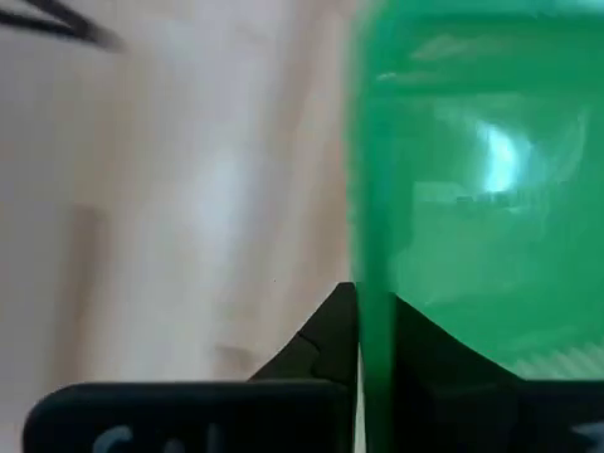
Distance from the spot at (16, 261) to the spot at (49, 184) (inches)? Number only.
2.6
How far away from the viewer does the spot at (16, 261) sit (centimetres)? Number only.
32.3
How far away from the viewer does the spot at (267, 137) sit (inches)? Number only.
12.0
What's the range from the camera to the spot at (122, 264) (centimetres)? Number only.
32.0
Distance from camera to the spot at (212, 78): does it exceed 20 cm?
Yes.
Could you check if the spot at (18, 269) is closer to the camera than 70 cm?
Yes.
